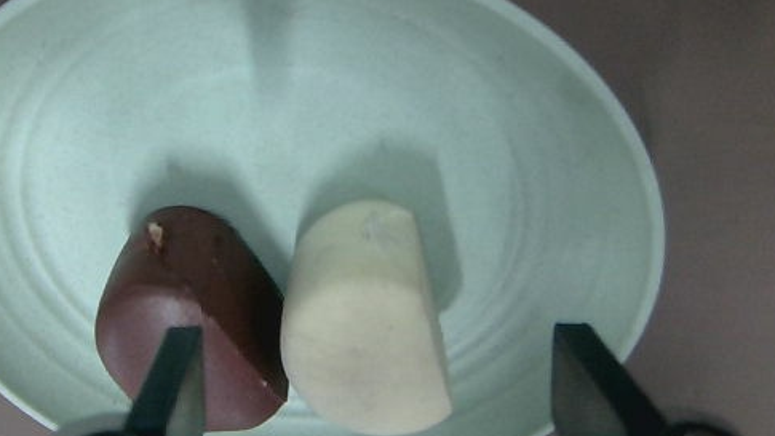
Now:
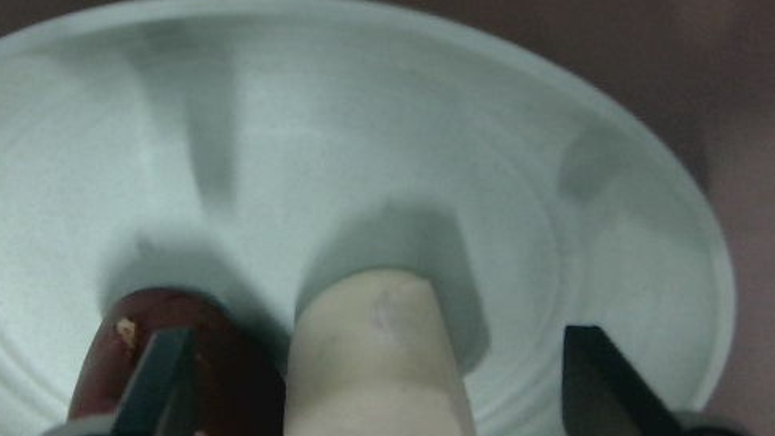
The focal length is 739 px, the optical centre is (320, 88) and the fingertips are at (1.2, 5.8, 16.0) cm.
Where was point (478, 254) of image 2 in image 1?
[455, 194]
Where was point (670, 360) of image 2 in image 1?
[610, 299]
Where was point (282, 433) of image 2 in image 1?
[277, 340]
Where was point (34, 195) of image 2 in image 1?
[86, 115]
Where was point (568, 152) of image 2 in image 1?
[534, 101]
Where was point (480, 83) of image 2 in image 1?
[463, 34]
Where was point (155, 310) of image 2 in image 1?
[179, 220]
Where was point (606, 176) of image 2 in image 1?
[565, 126]
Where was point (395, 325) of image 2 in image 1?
[380, 238]
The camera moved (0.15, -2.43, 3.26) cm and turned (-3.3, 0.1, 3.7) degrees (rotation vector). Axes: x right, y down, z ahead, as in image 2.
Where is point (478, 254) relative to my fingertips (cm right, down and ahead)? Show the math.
In image 1: (455, 194)
Lens distortion: small
Without the rotation = (455, 194) rotated by (3.3, -0.1, -3.7) degrees = (458, 142)
Disparity in y = 142 - 254 = -112 px
Pixels from centre = 142 - 88 = 54 px
Depth = (focal length * move down - pixels from centre * move ahead) / disparity = (739 * (-2.43) - 54 * 3.26) / (-112) = (-1795.77 - 176.04) / (-112) = -1971.81 / (-112) = 17.6 cm
Right of the camera = (x - centre x) * depth / focal length = (478 - 320) * 17.6 / 739 = 3.8 cm
Down from the camera = (y - centre y) * depth / focal length = (254 - 88) * 17.6 / 739 = 4.0 cm
From the fingertips = (right, down, depth) - fingertips = (3.8, 4.0, 17.6) - (1.2, 5.8, 16.0) = (2.6, -1.8, 1.6) cm
Between the fingers? no
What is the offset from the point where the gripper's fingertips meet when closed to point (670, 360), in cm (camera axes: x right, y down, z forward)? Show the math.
In image 1: (610, 299)
Lens distortion: small
Without the rotation = (610, 299) rotated by (3.3, -0.1, -3.7) degrees = (616, 235)
Disparity in y = 235 - 360 = -125 px
Pixels from centre = 235 - 88 = 147 px
Depth = (focal length * move down - pixels from centre * move ahead) / disparity = (739 * (-2.43) - 147 * 3.26) / (-125) = (-1795.77 - 479.22) / (-125) = -2274.99 / (-125) = 18.2 cm
Right of the camera = (x - centre x) * depth / focal length = (670 - 320) * 18.2 / 739 = 8.6 cm
Down from the camera = (y - centre y) * depth / focal length = (360 - 88) * 18.2 / 739 = 6.7 cm
From the fingertips = (right, down, depth) - fingertips = (8.6, 6.7, 18.2) - (1.2, 5.8, 16.0) = (7.4, 0.9, 2.2) cm
Between the fingers? no
